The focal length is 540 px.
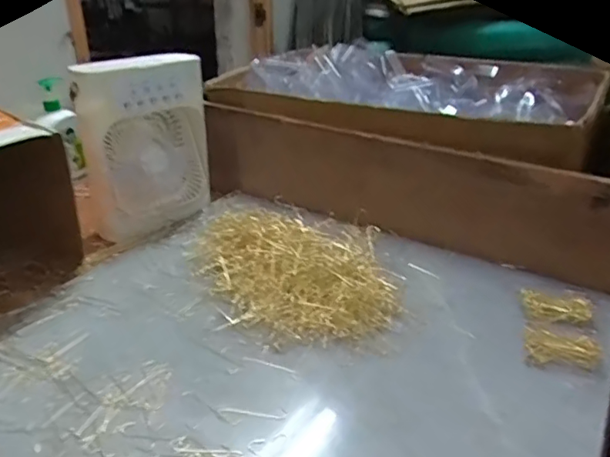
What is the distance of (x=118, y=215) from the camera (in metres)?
0.804

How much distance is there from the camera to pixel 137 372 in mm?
537

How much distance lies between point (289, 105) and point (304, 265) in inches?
15.00

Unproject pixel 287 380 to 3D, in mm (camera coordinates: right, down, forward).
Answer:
(-17, 151, 538)

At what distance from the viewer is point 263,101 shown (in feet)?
3.116

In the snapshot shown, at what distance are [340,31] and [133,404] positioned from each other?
1.491m

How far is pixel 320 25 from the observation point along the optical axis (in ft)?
5.754

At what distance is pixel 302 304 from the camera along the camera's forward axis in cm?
61.5

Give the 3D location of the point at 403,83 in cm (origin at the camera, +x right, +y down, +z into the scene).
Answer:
(18.1, -26.9, 100.6)

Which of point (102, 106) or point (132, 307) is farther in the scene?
point (102, 106)

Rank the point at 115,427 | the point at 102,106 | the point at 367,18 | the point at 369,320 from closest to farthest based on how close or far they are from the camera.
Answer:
1. the point at 115,427
2. the point at 369,320
3. the point at 102,106
4. the point at 367,18

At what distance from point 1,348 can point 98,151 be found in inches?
12.76

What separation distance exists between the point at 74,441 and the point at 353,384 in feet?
0.841

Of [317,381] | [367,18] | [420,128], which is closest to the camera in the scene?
[317,381]

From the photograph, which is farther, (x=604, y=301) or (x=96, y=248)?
(x=96, y=248)

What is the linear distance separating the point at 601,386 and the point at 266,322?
0.349 m

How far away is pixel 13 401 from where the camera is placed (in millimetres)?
497

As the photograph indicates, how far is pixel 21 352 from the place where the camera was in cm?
56.1

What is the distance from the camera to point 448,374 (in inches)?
21.70

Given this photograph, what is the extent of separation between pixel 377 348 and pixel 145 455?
25.6 cm

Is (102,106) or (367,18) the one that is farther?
(367,18)

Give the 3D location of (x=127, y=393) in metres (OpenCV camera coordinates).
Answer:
(-0.169, 0.157, 0.511)

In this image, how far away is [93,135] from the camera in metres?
0.772
